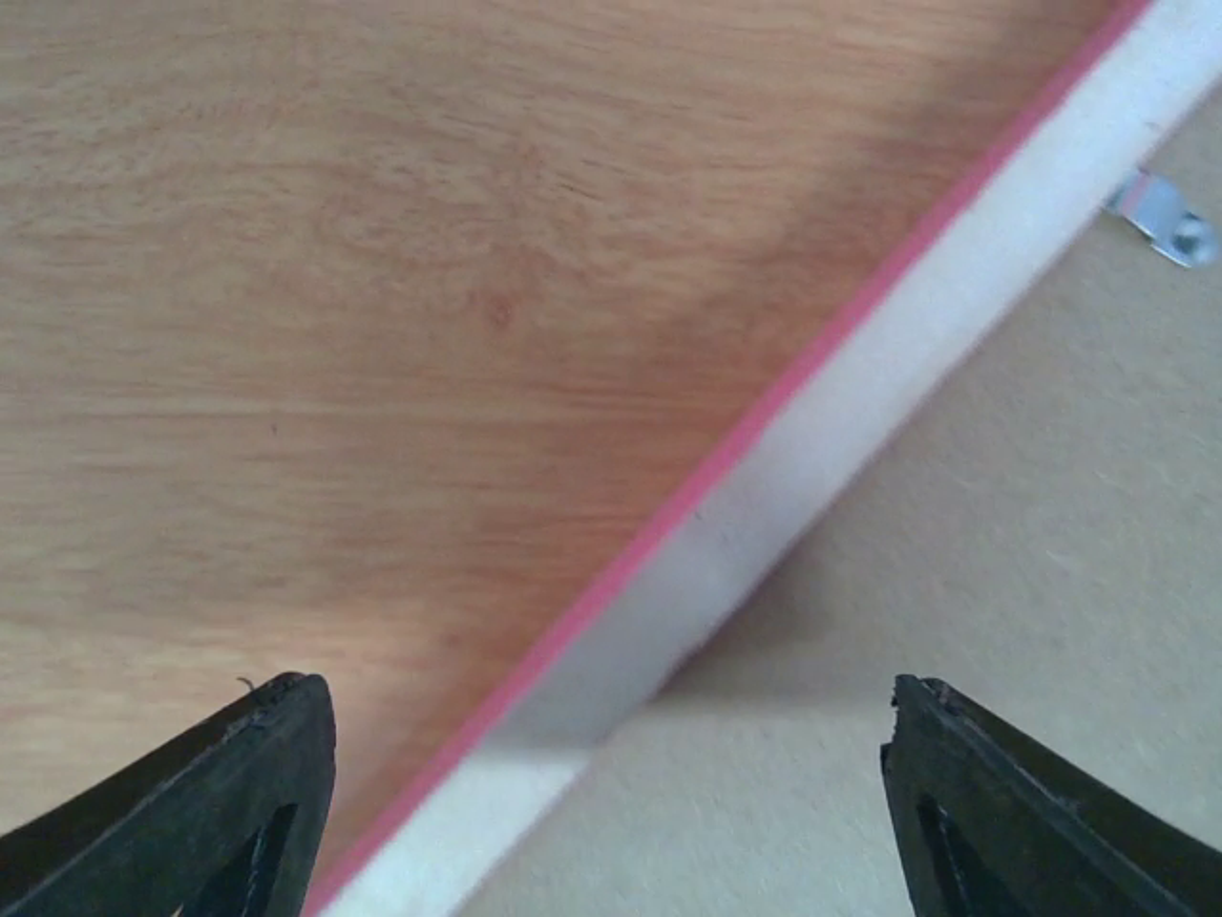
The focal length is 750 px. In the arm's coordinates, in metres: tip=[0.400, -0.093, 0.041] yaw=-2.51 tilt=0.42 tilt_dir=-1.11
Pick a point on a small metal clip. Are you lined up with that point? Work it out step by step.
Small metal clip: pixel (1148, 199)
Spot straight below the gripper: (604, 684)
Gap right in the picture: about 0.082 m
Gap up in the picture: about 0.073 m
Picture right, in the arm's axes = (cos(yaw), sin(yaw)) = (cos(-2.51), sin(-2.51)) = (-0.807, -0.590)
Picture up, in the arm's axes = (-sin(yaw), cos(yaw)) = (0.590, -0.807)
Move = gap right * picture right + gap up * picture up = 0.082 * (-0.807, -0.590) + 0.073 * (0.590, -0.807) = (-0.023, -0.107) m
Goal = tip + move = (0.400, -0.093) + (-0.023, -0.107) = (0.377, -0.200) m
Distance to move = sqrt((-0.023)^2 + (-0.107)^2) = 0.109 m
Lined up (within 0.02 m)? 0.109 >= 0.02, so no
